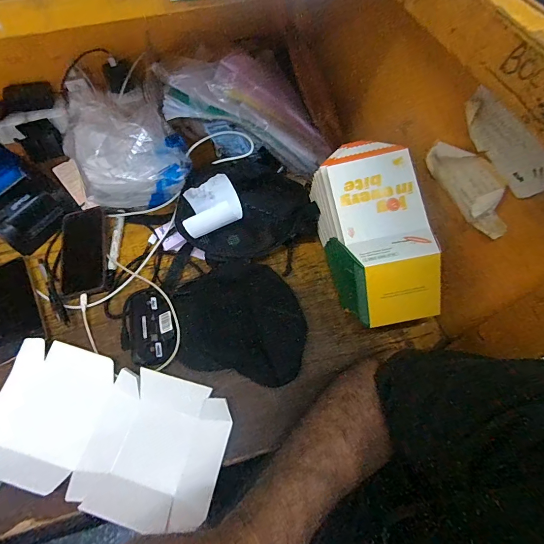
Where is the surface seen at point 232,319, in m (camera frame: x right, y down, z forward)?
(-0.062, 0.071, 0.546)

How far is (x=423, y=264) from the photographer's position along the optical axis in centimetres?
42.5

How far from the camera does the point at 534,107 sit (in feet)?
0.911

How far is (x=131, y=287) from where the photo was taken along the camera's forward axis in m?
0.586

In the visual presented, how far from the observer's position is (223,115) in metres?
0.551

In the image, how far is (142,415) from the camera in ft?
1.647

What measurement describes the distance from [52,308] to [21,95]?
0.486 meters

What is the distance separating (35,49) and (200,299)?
0.630 meters

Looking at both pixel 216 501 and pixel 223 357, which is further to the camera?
pixel 223 357

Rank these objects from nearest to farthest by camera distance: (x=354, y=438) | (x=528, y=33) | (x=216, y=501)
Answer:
1. (x=528, y=33)
2. (x=354, y=438)
3. (x=216, y=501)

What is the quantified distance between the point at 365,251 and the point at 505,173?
0.534 ft

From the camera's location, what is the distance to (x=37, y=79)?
0.702 meters

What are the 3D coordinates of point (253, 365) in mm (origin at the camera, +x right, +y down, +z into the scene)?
(-28, 134, 522)

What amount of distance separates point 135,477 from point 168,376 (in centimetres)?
12.6

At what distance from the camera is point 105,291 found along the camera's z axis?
0.576 meters

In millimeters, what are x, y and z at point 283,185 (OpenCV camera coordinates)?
(19, -153, 613)

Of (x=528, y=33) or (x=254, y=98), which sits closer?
(x=528, y=33)

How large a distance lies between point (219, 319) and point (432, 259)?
0.308 m

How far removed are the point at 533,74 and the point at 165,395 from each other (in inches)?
20.84

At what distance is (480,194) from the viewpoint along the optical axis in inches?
15.78

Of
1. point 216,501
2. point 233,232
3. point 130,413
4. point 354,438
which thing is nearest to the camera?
point 354,438

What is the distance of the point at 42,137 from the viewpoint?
2.300 ft

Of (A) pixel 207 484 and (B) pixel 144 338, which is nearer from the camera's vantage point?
(A) pixel 207 484
